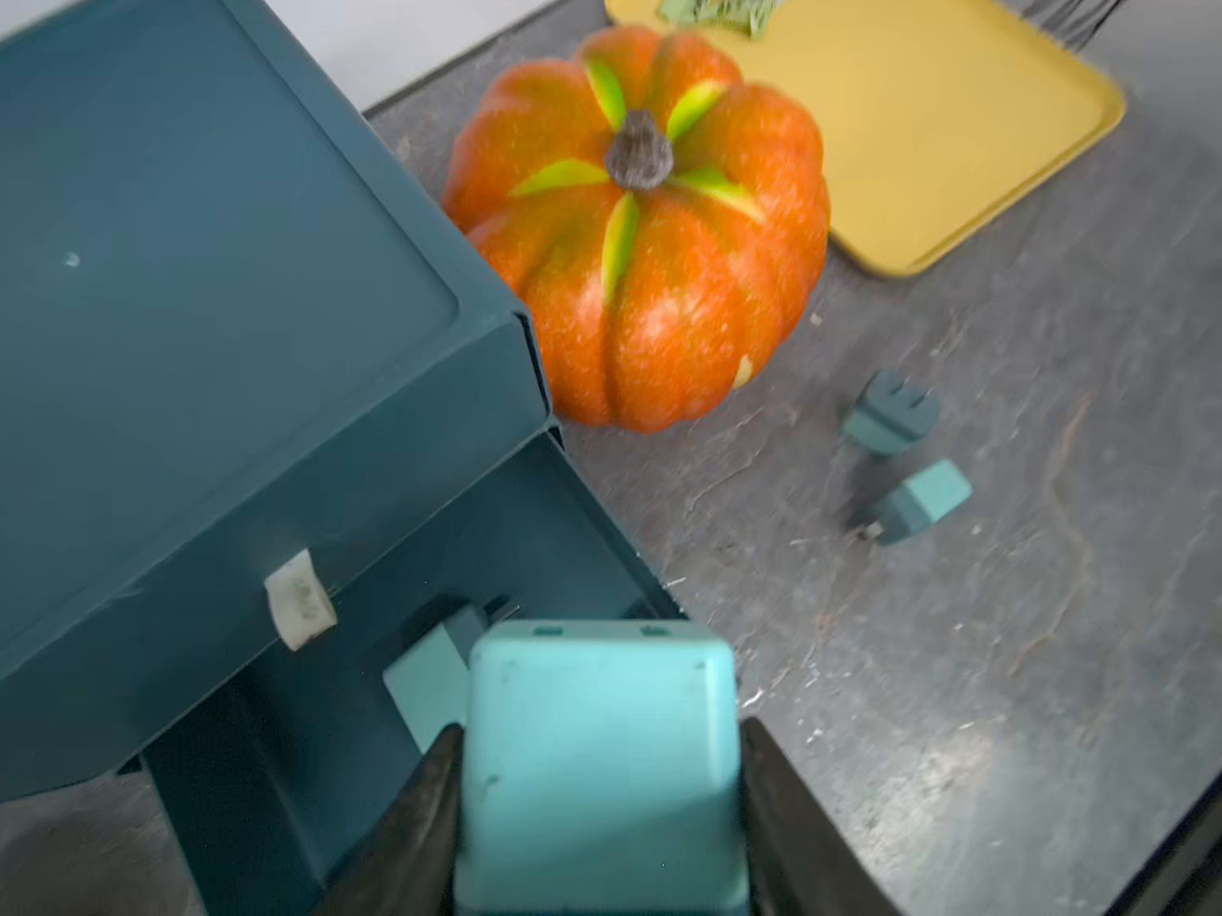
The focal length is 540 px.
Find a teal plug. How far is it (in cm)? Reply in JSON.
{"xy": [896, 413], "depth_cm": 31.7}
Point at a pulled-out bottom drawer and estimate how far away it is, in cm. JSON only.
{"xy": [282, 766], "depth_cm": 23.7}
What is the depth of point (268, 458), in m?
0.13
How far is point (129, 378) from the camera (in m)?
0.14
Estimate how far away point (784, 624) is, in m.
0.32
